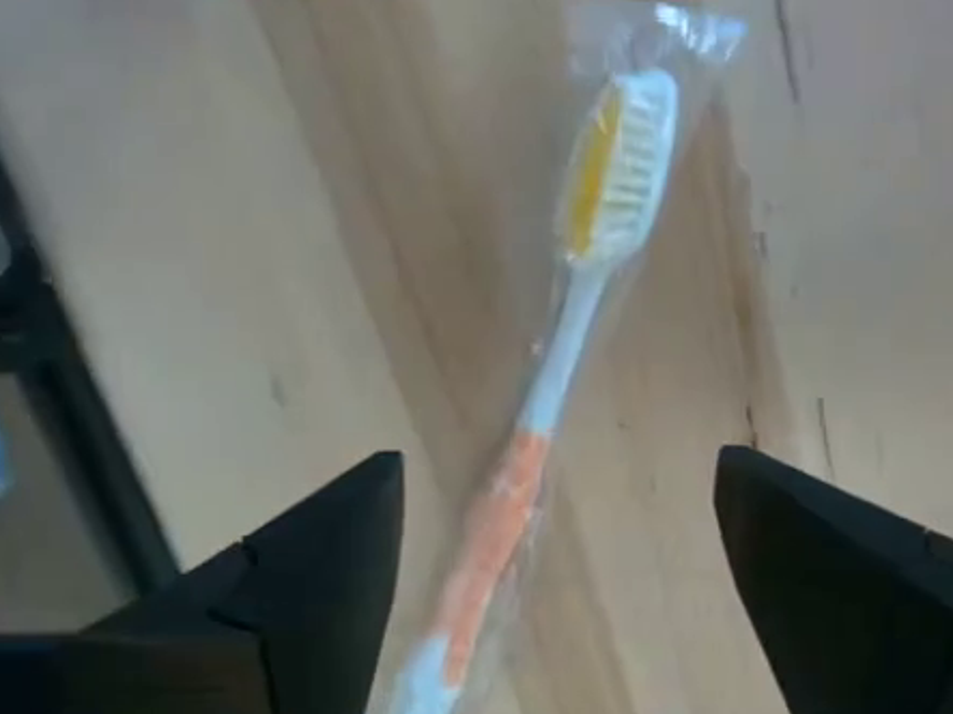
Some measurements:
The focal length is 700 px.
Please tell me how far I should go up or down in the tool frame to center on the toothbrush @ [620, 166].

Up: 4.7 centimetres.

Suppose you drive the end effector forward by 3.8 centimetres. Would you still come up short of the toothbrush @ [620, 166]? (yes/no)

No.

